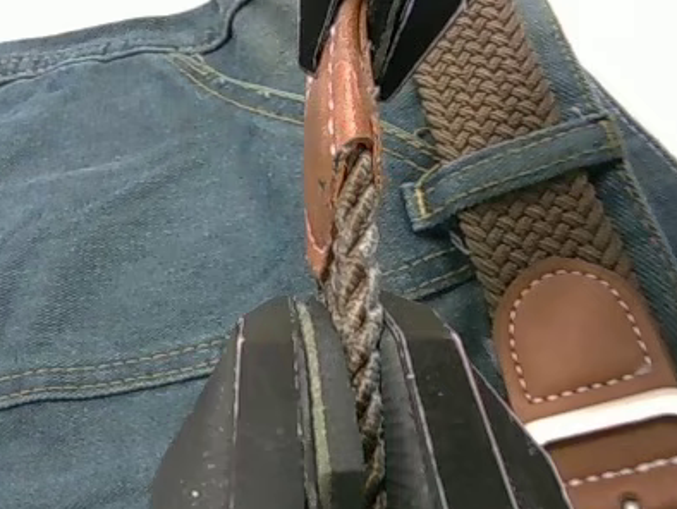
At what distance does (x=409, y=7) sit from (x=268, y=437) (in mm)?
63

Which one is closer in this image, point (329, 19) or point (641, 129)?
point (329, 19)

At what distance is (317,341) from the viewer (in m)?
0.075

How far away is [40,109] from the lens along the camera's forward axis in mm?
266

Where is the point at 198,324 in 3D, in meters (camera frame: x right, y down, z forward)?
(-0.041, 0.020, 0.198)

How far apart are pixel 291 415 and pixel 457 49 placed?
15.5 cm

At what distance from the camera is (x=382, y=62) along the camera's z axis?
0.336ft

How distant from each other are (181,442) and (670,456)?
10.8 centimetres

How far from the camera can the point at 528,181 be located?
0.549 feet

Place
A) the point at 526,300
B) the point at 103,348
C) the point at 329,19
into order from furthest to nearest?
the point at 103,348, the point at 526,300, the point at 329,19

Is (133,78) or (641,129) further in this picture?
(133,78)

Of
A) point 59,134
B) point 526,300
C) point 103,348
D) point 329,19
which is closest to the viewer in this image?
point 329,19

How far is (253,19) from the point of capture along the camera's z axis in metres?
0.264

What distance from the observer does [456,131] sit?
0.184 meters

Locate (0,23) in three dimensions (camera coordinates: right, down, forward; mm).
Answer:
(-162, -111, 321)

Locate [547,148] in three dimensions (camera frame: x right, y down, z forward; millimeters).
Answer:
(50, -26, 169)

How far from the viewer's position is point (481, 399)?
6.7cm

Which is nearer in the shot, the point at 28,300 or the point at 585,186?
the point at 585,186

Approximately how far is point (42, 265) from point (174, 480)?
0.179 m

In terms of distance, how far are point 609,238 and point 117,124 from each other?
18.0cm

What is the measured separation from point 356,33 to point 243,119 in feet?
0.517

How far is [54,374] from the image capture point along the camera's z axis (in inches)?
7.64

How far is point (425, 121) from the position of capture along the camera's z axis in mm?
193
